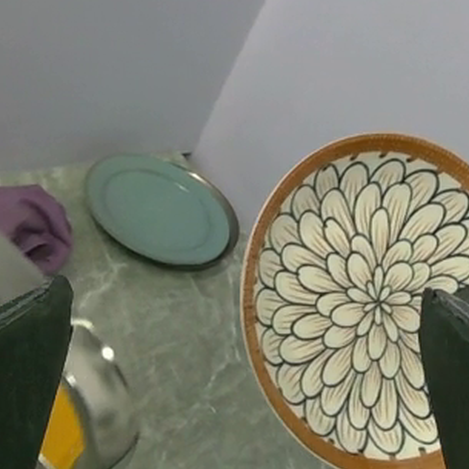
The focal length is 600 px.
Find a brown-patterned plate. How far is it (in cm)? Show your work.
Pixel: (382, 219)
Opposite edges: (301, 442), (447, 151)
Span in the image = sqrt((447 - 301)**2 + (442 - 151)**2) = 326 px
True span ~ 19.9 cm
Distance = focal length * true span / span in the image = 600 * 19.9 / 326 = 36.6 cm
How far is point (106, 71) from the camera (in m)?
0.812
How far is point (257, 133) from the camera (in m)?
0.968
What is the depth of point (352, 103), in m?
0.840
